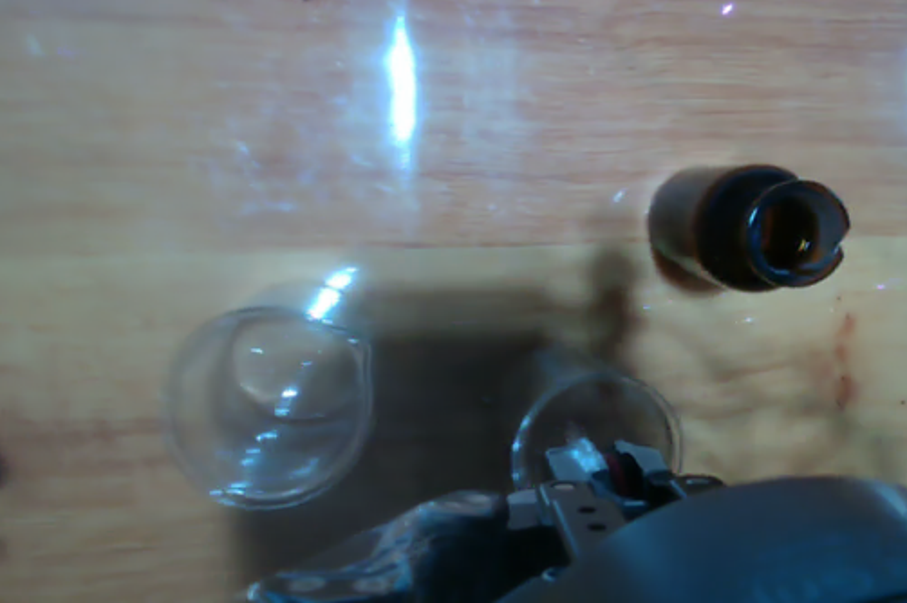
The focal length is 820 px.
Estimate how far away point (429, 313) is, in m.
0.416
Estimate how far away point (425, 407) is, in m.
0.421
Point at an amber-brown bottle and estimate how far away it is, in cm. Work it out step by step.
Pixel: (747, 222)
Endpoints: (748, 166), (748, 289)
Size in the image = 289 - 166 = 123 px
True size ≈ 5.2 cm
Distance = focal length * true size / size in the image = 820 * 5.2 / 123 = 34.7 cm
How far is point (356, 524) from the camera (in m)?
0.425
